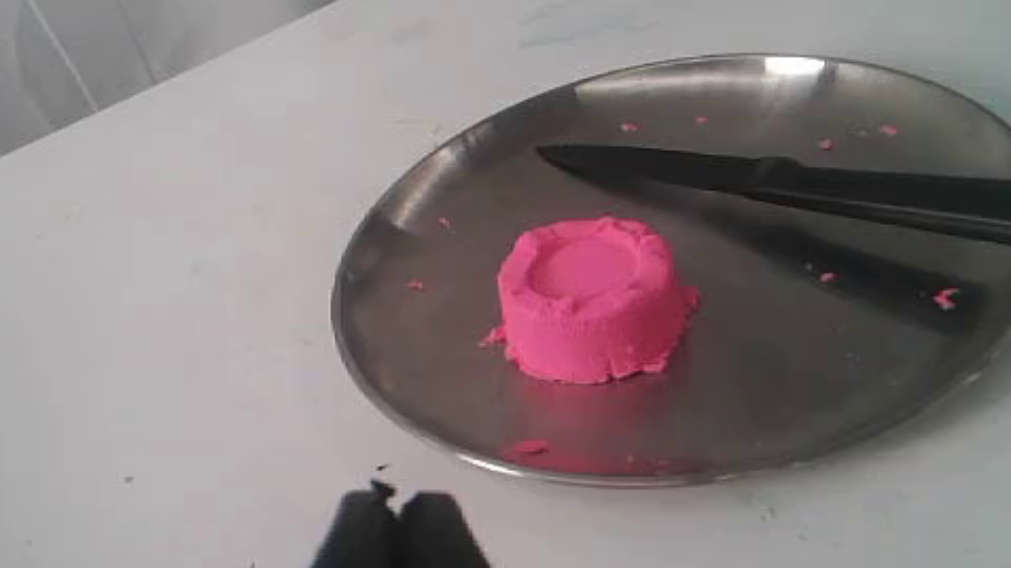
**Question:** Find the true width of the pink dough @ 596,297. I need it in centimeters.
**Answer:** The pink dough @ 596,297: about 6.7 centimeters.

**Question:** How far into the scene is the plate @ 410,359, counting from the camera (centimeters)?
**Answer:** Depth: 39.3 centimeters.

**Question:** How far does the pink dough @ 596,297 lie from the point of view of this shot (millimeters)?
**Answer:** 350 millimeters or so.

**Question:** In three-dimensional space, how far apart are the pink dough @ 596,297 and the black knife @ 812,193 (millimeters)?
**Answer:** My estimate is 89 millimeters.

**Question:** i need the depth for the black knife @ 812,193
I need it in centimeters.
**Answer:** Maybe 36.9 centimeters.

